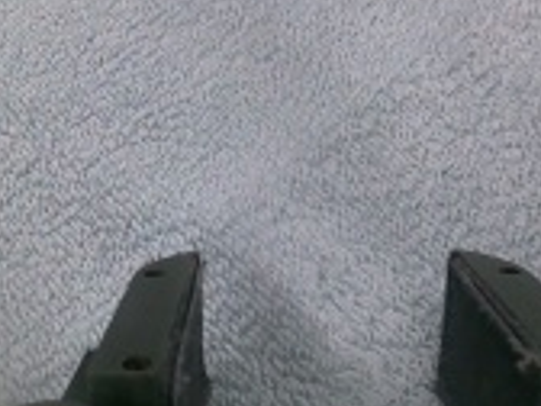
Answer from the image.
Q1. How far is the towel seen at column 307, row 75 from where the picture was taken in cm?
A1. 18.0

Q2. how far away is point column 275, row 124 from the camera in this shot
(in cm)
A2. 17.3

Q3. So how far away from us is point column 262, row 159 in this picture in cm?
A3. 16.7

